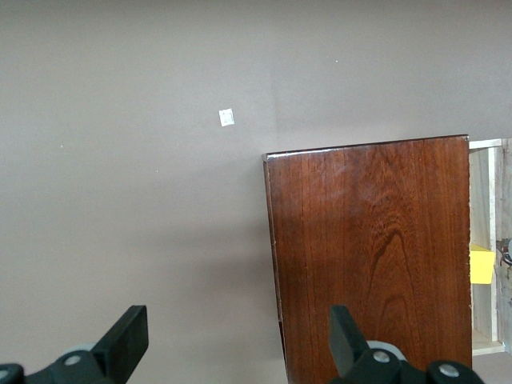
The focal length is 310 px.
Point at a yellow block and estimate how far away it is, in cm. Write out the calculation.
Pixel: (482, 258)
Edges: (482, 247), (482, 283)
Apparent span = 283 − 247 = 36 px
Physical span ≈ 5.4 cm
Distance from the camera = focal length × physical span / apparent span = 310 × 5.4 / 36 = 46.5 cm
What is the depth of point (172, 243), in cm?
60.9
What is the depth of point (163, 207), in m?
0.601
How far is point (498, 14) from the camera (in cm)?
57.1
